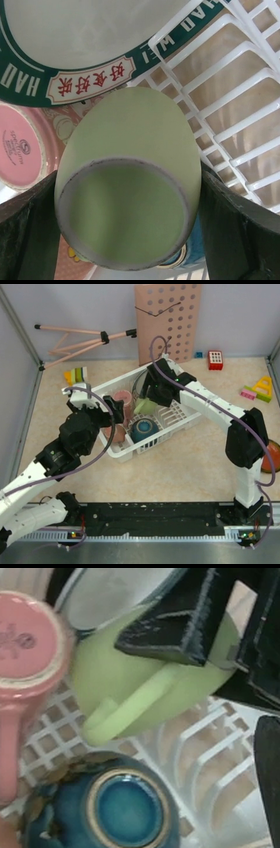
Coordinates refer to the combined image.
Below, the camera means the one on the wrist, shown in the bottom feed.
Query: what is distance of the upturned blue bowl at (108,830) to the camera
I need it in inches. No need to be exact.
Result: 15 in
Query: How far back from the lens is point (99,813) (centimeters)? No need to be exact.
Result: 38 cm
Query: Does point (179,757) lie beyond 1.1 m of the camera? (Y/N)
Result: N
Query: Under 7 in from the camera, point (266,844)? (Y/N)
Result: N
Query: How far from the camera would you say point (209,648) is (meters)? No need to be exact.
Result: 0.29 m
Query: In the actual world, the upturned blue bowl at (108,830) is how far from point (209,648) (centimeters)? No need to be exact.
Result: 15 cm
